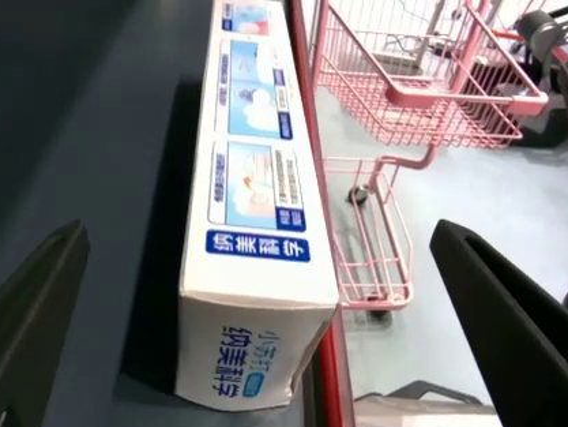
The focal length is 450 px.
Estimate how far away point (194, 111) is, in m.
0.290
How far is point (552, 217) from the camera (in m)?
1.731
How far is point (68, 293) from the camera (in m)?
0.108
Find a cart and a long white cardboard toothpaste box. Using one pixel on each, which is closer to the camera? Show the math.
Cart: pixel (425, 53), depth: about 236.3 cm
Long white cardboard toothpaste box: pixel (259, 295), depth: about 11.1 cm
Depths: 11.1 < 236.3
Answer: long white cardboard toothpaste box
